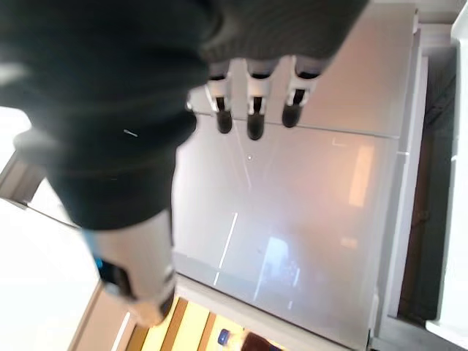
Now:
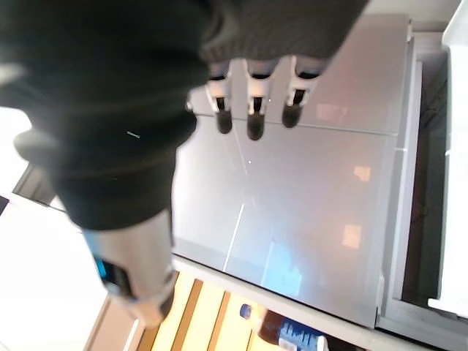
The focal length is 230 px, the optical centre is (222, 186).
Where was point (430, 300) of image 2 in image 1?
[428, 323]
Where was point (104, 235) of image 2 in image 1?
on the gripper
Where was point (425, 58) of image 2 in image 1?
[431, 52]
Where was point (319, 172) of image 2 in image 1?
[312, 177]
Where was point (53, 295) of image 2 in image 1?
[38, 298]
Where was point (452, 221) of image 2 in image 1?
[456, 238]
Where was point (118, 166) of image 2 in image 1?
on the gripper
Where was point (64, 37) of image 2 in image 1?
on the gripper
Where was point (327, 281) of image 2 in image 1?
[317, 298]
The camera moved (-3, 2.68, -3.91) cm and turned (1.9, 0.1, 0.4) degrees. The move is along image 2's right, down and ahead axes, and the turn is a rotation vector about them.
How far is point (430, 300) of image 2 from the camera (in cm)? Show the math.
Same point in image 1: (428, 323)
Lens distortion: small
Corrected for the turn = (428, 323) rotated by (-1.9, -0.1, -0.4) degrees = (433, 332)
Parallax in y = 332 − 300 = 32 px
Pixels from centre = 332 − 186 = 146 px
Depth = (focal length × move down − pixels from centre × move ahead) ÷ parallax = (230 × 2.68 − 146 × (-3.91)) ÷ 32 = (616.4 − (-570.86)) ÷ 32 = 1187.26 ÷ 32 = 37.1 cm
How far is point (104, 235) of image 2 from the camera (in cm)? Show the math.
Same point in image 1: it moves with the camera, so can't triangulate
Depth by eye ≈ 6.6 cm
